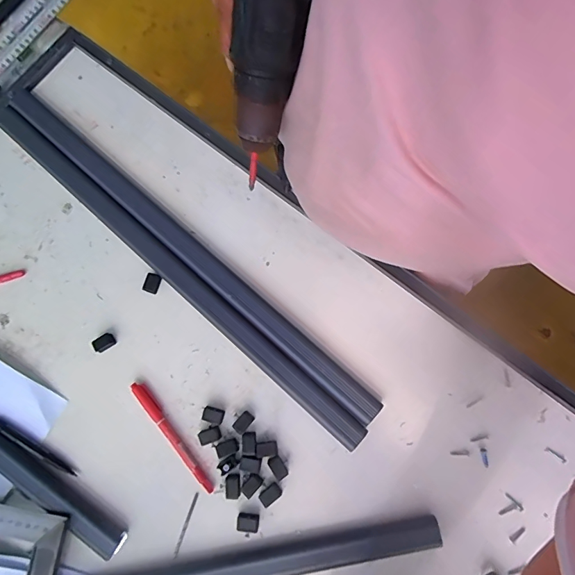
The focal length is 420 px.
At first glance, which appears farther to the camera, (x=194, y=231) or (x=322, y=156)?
(x=194, y=231)

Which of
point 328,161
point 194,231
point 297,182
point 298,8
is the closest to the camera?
point 298,8

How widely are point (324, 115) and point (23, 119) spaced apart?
423 mm

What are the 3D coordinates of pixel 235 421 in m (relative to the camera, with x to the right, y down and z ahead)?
(-0.056, 0.143, 0.447)

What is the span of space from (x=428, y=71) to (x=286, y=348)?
0.322 m

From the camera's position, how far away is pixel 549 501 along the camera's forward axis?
17.01 inches

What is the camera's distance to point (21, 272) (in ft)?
1.577

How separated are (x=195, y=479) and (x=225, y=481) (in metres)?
0.033

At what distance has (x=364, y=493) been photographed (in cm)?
43.4

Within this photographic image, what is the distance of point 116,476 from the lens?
0.444m

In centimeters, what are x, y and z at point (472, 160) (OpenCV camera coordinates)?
(10.7, -7.4, 24.2)

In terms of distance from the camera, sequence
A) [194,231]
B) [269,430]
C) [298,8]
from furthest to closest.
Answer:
[194,231] > [269,430] > [298,8]

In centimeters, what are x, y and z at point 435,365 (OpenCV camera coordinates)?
(16.0, 8.5, 45.9)

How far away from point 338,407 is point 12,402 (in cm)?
35.4

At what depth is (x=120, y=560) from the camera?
0.421 metres

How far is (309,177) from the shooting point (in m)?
0.375

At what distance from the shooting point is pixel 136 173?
503 mm

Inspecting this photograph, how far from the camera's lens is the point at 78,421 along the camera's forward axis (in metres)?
0.449

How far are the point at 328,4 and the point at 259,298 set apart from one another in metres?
0.300

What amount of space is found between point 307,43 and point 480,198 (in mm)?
170

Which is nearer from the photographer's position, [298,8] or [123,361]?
[298,8]

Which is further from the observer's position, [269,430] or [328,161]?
[269,430]

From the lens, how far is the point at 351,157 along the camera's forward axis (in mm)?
317
